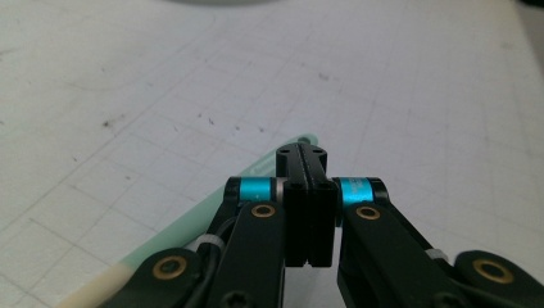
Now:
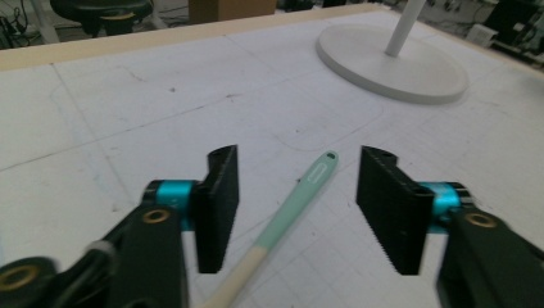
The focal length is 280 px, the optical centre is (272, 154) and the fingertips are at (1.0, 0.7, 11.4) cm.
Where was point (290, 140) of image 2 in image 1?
[93, 82]
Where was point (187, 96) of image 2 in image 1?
out of view
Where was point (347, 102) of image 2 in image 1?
[169, 22]
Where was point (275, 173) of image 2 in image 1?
[70, 126]
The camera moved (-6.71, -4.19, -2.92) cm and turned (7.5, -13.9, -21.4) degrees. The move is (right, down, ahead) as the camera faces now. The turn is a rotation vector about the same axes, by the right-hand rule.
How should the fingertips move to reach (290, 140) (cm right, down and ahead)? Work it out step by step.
Match in image 1: (93, 82)
Lens distortion: small
Corrected for the turn = (93, 82) rotated by (-7.5, 13.9, 21.4) degrees = (206, 84)
Shift in x = 206 - 290 = -84 px
Pixels from centre = 206 - 272 = -66 px
Depth = (focal length * move right - pixels from centre * move ahead) / shift = (280 * (-6.71) - (-66) * (-2.92)) / (-84) = (-1878.8 - 192.72) / (-84) = -2071.52 / (-84) = 24.7 cm
Right of the camera = (x - centre x) * depth / focal length = (290 - 272) * 24.7 / 280 = 1.6 cm
Down from the camera = (y - centre y) * depth / focal length = (140 - 154) * 24.7 / 280 = -1.2 cm
From the fingertips = (right, down, depth) - fingertips = (1.6, -1.2, 24.7) - (1.0, 0.7, 11.4) = (0.6, -1.9, 13.3) cm
Between the fingers? no
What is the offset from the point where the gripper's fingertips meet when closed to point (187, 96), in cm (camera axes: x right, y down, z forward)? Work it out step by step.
Match in image 1: out of view, so can't triangulate
Estimated depth ≈ 26.4 cm
Right of the camera = (x - centre x) * depth / focal length = (187 - 272) * 26.4 / 280 = -8.0 cm
Down from the camera = (y - centre y) * depth / focal length = (96 - 154) * 26.4 / 280 = -5.5 cm
From the fingertips = (right, down, depth) - fingertips = (-8.0, -5.5, 26.4) - (1.0, 0.7, 11.4) = (-9.0, -6.2, 15.0) cm
Between the fingers? no
